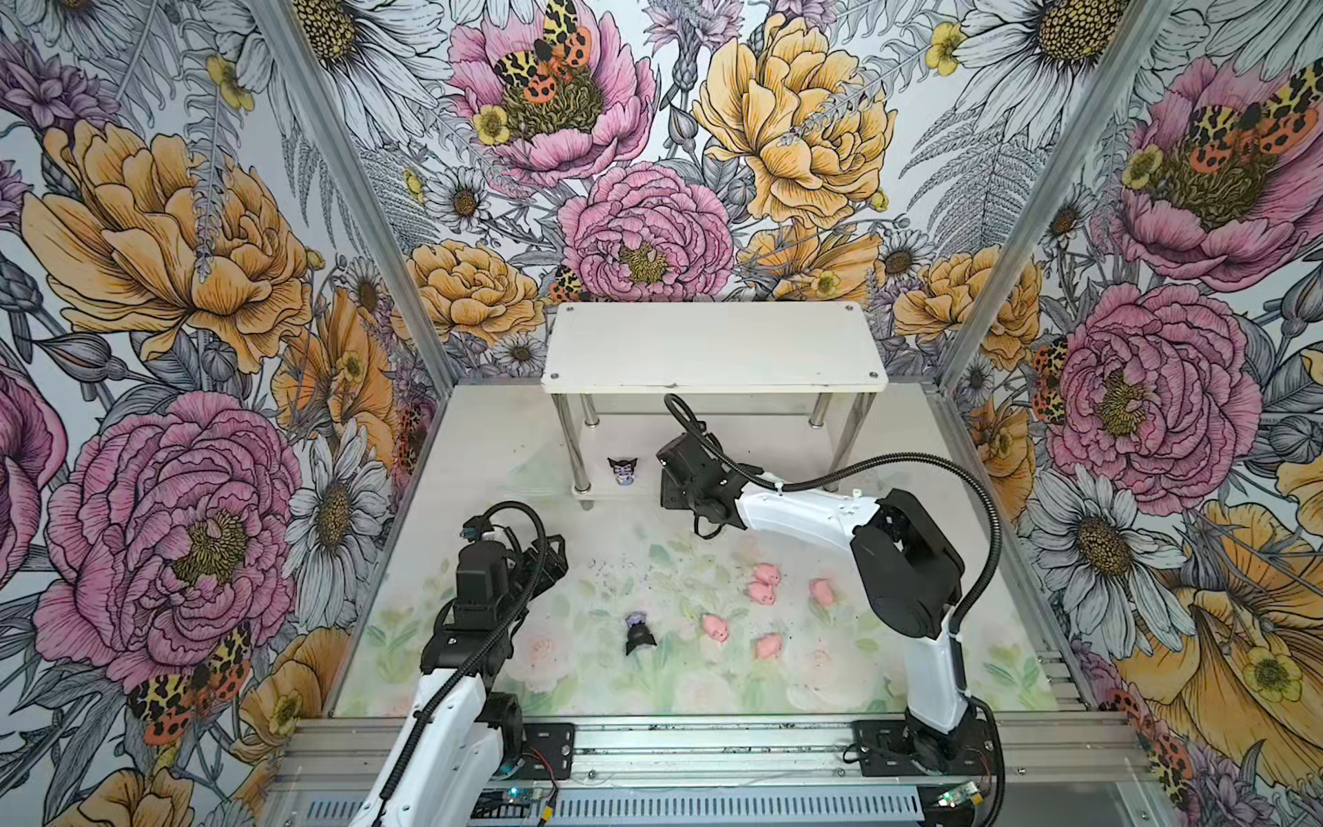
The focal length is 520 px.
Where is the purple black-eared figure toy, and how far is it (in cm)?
(623, 472), 93.0 cm
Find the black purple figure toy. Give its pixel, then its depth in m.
(638, 635), 0.838 m
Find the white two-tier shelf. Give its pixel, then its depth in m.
(590, 351), 0.796 m
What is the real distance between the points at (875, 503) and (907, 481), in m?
0.567
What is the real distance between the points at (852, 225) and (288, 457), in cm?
101.2
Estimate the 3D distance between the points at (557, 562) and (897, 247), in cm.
85.4
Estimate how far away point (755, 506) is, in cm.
65.5
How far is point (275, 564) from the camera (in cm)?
73.0
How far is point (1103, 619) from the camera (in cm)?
83.6
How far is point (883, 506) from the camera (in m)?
0.558
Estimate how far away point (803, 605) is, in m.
0.897
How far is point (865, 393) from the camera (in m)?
0.775
